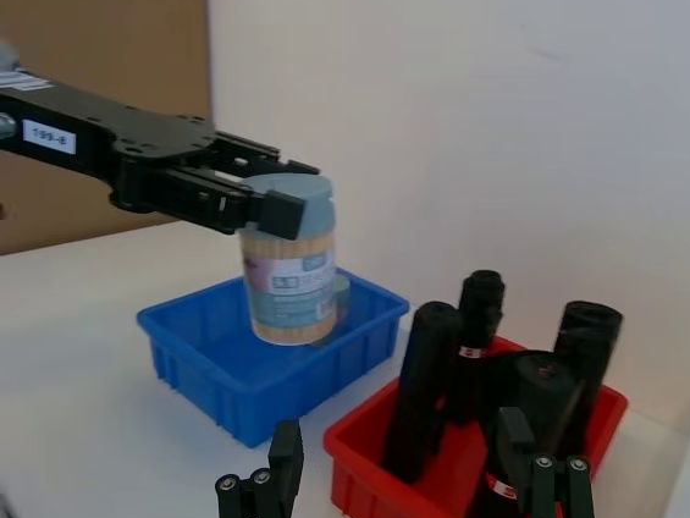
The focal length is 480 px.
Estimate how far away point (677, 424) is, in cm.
52.2
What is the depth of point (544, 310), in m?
0.584
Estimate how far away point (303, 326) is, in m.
0.252
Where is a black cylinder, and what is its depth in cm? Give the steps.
Pixel: (432, 345)
Opposite edges: (400, 387), (440, 396)
Size in the image = √((440 - 400)² + (396 - 387)²) = 41 px
Real size ≈ 3.2 cm
Distance = focal length · real size / size in the image = 480 · 3.2 / 41 = 37.5 cm
